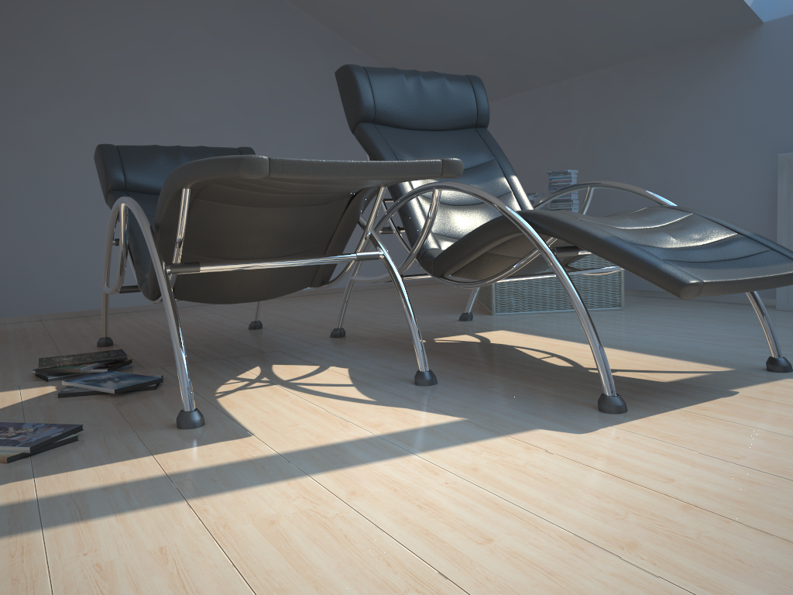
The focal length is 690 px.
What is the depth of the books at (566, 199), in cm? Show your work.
Opposite edges: (562, 170), (562, 210)
True size ≈ 23.6 cm
Apparent size = 210 - 170 = 40 px
Distance = focal length * true size / apparent size = 690 * 23.6 / 40 = 407.1 cm
